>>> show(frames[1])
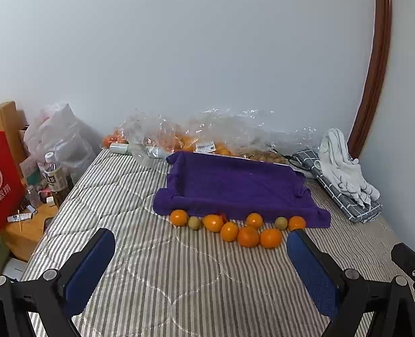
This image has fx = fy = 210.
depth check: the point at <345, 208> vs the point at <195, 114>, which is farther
the point at <195, 114>
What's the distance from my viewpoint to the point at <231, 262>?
0.319 m
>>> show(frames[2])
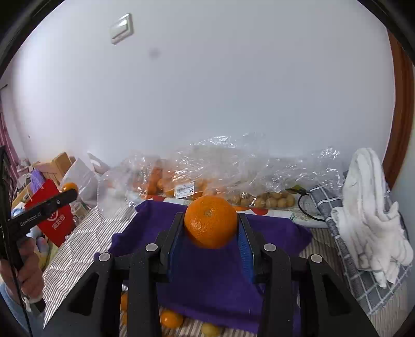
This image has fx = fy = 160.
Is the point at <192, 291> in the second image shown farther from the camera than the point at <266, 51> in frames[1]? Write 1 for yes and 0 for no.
0
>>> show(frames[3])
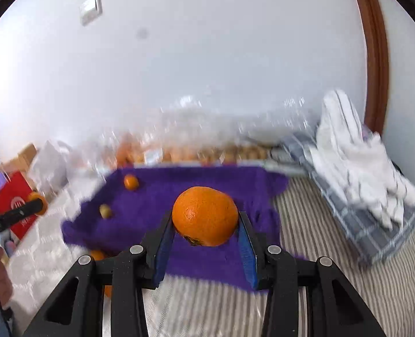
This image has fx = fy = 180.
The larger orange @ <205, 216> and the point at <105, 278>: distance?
0.063 m
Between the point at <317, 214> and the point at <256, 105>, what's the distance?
0.298 m
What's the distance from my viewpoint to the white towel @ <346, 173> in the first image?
0.517 m
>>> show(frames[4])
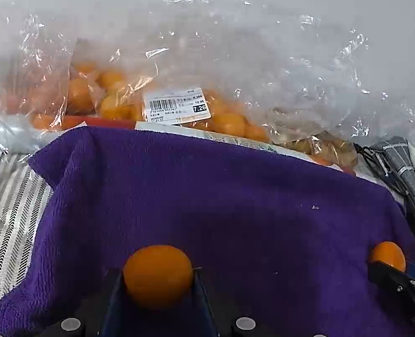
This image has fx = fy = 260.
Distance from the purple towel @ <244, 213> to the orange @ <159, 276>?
0.104 m
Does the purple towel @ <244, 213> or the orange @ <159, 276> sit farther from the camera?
the purple towel
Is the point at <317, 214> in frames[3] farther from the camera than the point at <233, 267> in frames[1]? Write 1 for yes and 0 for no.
0
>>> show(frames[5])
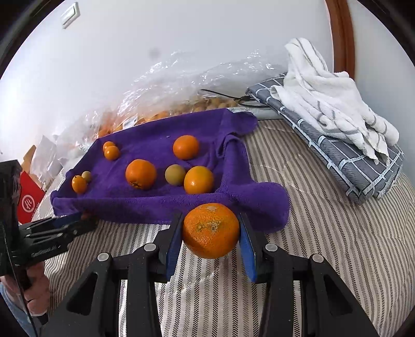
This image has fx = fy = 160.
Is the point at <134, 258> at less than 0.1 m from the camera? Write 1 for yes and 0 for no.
1
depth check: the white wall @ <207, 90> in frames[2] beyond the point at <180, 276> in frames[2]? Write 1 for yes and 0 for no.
1
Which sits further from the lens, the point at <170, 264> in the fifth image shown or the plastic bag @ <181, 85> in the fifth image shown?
the plastic bag @ <181, 85> in the fifth image shown
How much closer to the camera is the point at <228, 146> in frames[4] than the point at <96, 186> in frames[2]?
0.346 m
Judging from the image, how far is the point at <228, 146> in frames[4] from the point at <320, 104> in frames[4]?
0.156 m
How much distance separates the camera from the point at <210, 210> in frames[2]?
0.106 m
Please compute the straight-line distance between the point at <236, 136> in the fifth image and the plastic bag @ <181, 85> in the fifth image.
0.220 m
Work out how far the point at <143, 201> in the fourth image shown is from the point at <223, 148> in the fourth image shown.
0.071 m
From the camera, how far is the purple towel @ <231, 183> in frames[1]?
0.523 m
